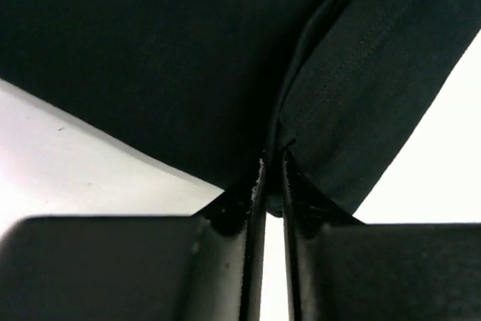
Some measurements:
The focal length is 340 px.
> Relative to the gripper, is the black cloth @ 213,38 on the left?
yes
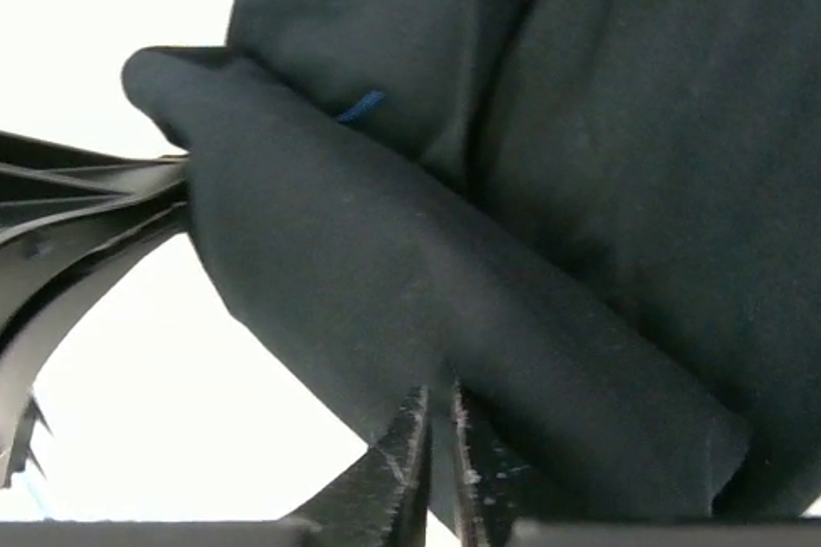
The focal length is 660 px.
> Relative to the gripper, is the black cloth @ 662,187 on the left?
no
